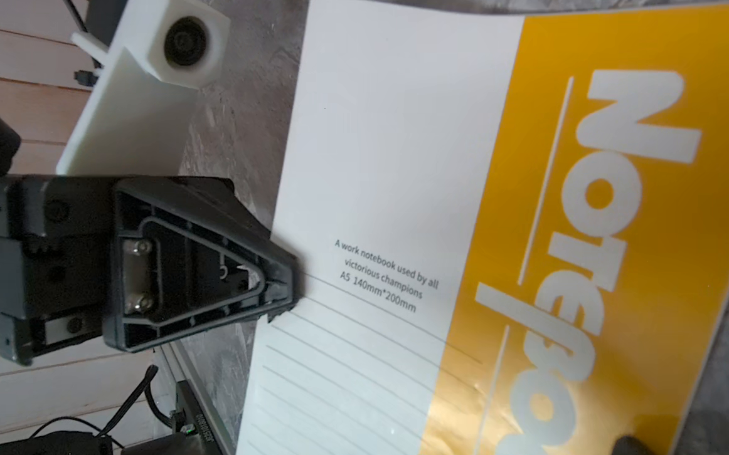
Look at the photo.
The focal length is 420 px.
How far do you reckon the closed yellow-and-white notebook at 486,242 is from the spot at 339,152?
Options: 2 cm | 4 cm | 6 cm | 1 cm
6 cm
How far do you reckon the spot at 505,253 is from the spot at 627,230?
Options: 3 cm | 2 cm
3 cm
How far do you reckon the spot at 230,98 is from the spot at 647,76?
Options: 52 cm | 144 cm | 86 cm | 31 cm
31 cm
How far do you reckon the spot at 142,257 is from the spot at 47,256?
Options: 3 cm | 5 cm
3 cm
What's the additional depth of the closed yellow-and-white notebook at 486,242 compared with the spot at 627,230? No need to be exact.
3 cm.
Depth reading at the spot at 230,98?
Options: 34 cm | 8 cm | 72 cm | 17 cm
34 cm
